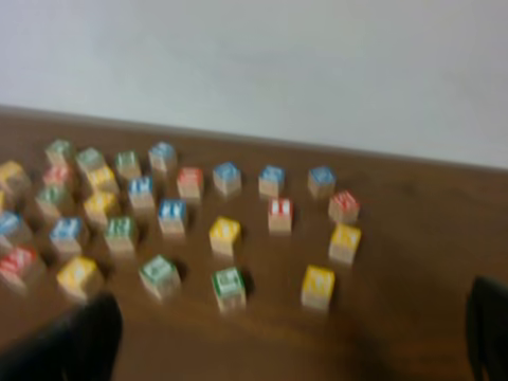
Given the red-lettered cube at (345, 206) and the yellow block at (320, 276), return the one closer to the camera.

yellow block

